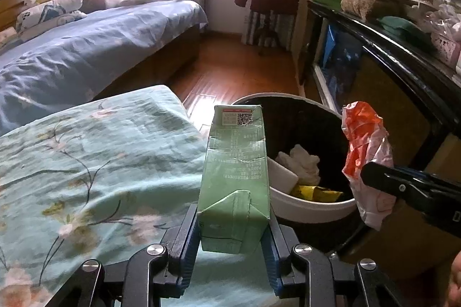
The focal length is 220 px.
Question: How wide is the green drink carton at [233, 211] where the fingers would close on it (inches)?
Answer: 1.2

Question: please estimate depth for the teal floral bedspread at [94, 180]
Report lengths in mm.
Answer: 219

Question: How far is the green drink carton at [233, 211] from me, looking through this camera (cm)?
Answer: 9.1

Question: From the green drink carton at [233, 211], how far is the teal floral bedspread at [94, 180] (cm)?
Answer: 20.1

